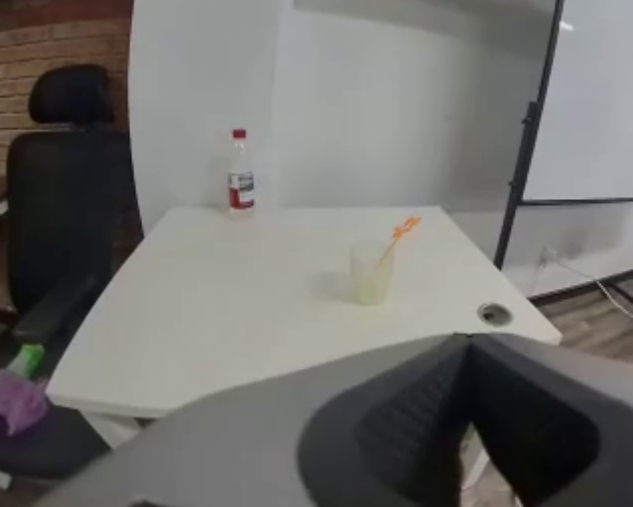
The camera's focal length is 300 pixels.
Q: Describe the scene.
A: A white table stands against a pale wall, with a red-capped bottle near the back and a translucent cup holding an orange straw or stirrer closer to the front. A black office chair is on the left beside a brick wall, and part of a whiteboard shows on the right. The grey and black gripper fills the bottom of the view.
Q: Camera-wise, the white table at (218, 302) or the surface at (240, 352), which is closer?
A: surface at (240, 352)
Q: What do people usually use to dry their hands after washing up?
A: A towel
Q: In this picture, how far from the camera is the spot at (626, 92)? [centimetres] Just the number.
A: 51.0
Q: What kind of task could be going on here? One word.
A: Manipulation
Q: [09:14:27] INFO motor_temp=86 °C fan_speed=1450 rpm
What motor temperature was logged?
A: 86 °C
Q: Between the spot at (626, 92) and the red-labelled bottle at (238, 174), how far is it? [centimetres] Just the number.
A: 118.8
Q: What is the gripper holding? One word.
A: Nothing
